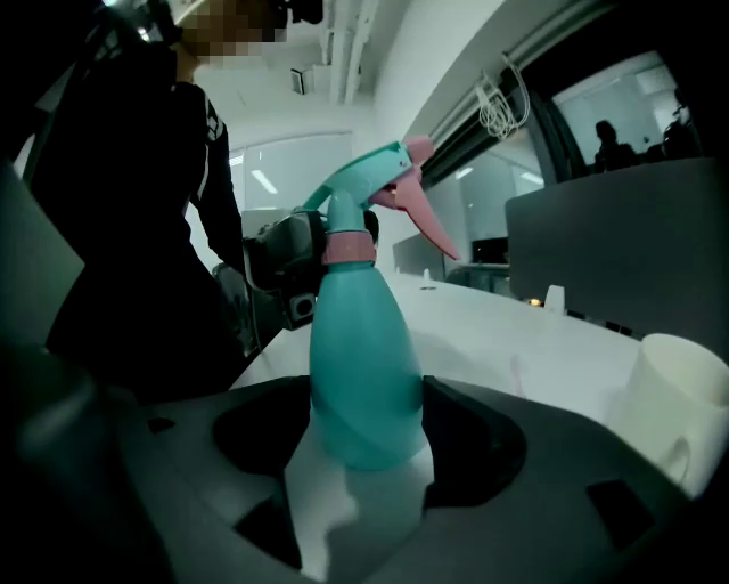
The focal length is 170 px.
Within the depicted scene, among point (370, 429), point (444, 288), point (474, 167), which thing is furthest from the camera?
point (474, 167)

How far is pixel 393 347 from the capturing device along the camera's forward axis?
75 millimetres

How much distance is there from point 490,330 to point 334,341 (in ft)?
0.942

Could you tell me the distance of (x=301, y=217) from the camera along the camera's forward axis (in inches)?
3.07

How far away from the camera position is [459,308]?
0.379m

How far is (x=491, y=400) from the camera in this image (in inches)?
1.89

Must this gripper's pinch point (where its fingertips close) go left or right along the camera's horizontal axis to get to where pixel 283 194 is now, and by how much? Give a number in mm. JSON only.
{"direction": "left", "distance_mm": 797}

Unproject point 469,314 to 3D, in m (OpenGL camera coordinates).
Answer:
(0.223, -0.046, -0.334)

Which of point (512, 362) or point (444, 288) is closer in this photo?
point (512, 362)

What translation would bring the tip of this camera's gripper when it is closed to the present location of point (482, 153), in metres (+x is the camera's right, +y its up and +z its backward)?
(0.854, 1.064, -0.795)

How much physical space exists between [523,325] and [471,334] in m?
0.106

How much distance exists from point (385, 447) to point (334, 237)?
110mm

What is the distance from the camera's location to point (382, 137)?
132.5 centimetres

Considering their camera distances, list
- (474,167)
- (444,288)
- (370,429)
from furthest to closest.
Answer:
(474,167), (444,288), (370,429)

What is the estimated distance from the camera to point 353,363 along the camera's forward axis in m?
0.071

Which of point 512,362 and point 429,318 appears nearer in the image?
point 512,362

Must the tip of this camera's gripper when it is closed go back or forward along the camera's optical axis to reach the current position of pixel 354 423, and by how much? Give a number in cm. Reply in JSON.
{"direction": "back", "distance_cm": 3.7}

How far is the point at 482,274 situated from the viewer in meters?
1.458

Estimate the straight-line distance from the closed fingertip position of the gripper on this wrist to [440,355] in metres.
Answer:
0.155

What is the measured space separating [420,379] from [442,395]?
21 mm

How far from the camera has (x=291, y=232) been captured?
0.087m

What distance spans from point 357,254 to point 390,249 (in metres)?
1.702

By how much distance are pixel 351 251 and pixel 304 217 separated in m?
0.028

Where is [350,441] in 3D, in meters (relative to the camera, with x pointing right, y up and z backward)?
(-0.008, -0.075, -0.071)

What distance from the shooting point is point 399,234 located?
169.6cm

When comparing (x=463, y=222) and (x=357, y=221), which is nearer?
(x=357, y=221)

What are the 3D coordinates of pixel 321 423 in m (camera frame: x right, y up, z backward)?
(-0.023, -0.070, -0.077)
